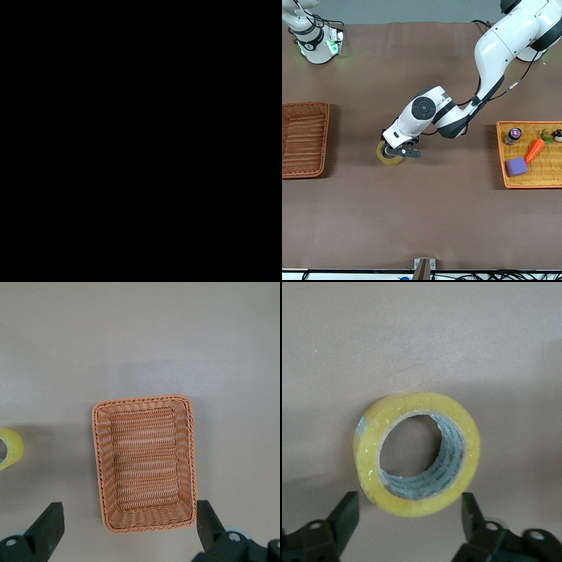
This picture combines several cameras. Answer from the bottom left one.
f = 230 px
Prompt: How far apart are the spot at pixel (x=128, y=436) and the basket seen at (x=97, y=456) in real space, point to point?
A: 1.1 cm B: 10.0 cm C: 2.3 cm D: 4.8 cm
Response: B: 10.0 cm

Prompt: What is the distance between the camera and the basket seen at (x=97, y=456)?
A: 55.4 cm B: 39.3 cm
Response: A: 55.4 cm

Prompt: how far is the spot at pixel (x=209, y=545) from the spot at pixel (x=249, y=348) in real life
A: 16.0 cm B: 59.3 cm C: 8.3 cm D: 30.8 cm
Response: B: 59.3 cm

